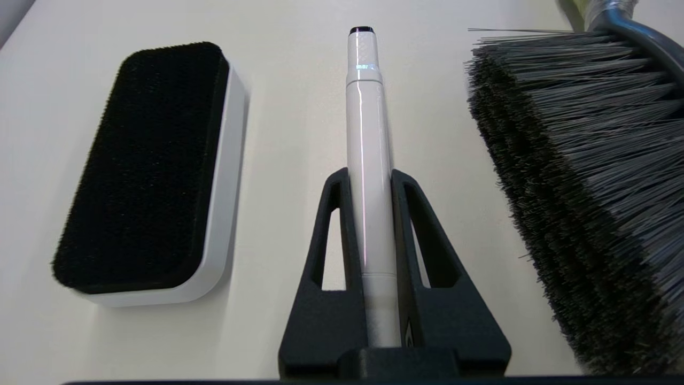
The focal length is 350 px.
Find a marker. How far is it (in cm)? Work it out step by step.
Location: (369, 151)
Edge pixels: (350, 188), (390, 185)
Apparent span = √((390 - 350)² + (188 - 185)²) = 40 px
True span ≈ 1.4 cm
Depth = focal length · true span / apparent span = 350 · 1.4 / 40 = 12.2 cm
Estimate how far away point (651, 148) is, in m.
0.109
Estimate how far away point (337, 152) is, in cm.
17.5
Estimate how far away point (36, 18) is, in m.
0.278
